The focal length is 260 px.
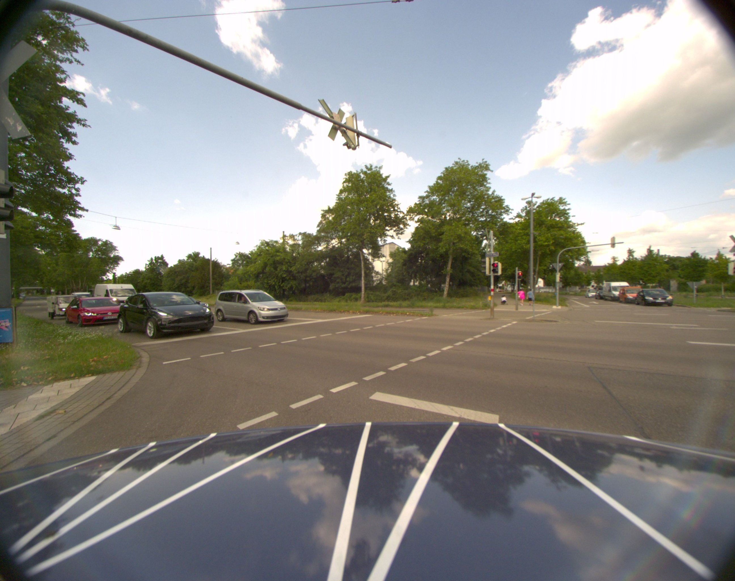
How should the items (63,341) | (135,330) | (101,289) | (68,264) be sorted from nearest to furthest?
(63,341), (135,330), (101,289), (68,264)

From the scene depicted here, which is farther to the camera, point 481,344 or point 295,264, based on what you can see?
point 295,264

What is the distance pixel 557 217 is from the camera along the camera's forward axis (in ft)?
107

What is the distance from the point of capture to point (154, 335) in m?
8.68

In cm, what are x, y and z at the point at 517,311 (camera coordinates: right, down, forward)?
(1093, 135, 1900)

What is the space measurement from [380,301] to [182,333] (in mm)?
23061

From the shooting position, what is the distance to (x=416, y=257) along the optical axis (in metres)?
35.0

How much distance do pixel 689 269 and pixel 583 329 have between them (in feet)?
172

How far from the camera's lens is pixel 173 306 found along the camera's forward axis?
34.1 ft

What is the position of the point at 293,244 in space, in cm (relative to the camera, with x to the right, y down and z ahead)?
(-1097, -700, 3743)

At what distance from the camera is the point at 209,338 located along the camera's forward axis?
371 inches

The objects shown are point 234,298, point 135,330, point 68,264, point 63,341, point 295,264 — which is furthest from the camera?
point 68,264

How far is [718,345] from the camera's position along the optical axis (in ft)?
22.9

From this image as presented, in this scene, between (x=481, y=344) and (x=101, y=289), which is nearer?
(x=481, y=344)

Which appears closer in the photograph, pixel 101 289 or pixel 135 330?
pixel 135 330

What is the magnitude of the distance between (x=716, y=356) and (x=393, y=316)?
36.1 feet

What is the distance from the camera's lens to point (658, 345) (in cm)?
710

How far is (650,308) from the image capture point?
21.1m

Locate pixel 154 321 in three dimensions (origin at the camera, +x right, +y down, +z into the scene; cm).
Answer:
(-728, 95, 875)

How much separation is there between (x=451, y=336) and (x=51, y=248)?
1630 inches

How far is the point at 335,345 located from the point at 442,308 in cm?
1577

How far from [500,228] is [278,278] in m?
26.5

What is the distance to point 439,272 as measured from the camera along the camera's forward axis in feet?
115
